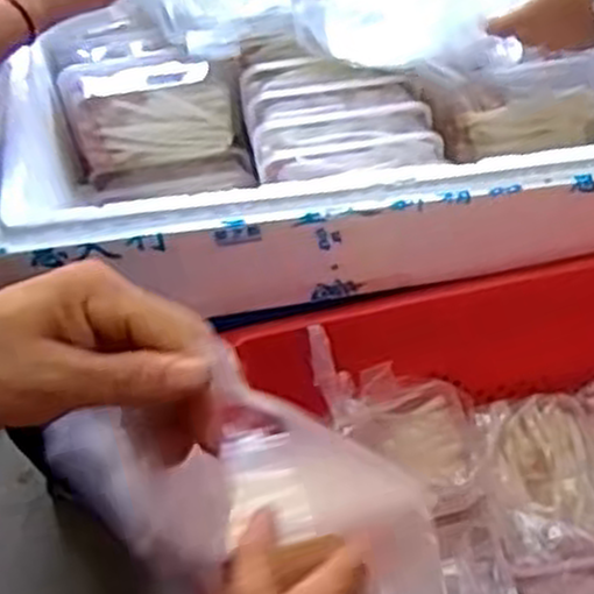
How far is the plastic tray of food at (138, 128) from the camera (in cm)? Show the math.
Edge pixels: (68, 129), (237, 101)
True span ≈ 17.1 cm
Apparent span = √((237 - 68)² + (129 - 101)²) = 171 px
Focal length ≈ 920 px
Distance = focal length · true span / apparent span = 920 · 17.1 / 171 = 92.0 cm
